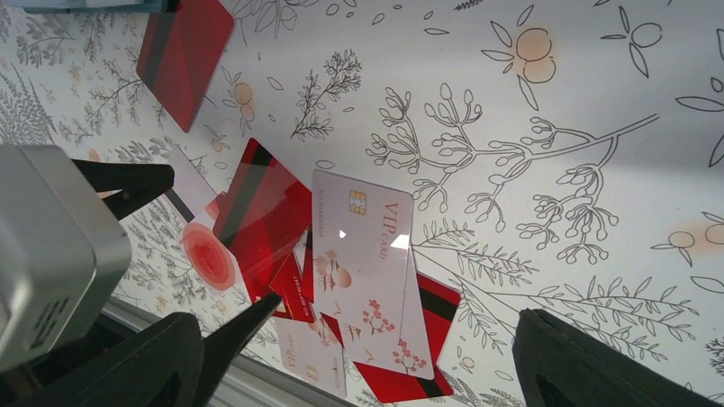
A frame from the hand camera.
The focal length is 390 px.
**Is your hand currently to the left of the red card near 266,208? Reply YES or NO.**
NO

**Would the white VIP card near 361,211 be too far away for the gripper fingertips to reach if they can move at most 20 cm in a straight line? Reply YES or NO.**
NO

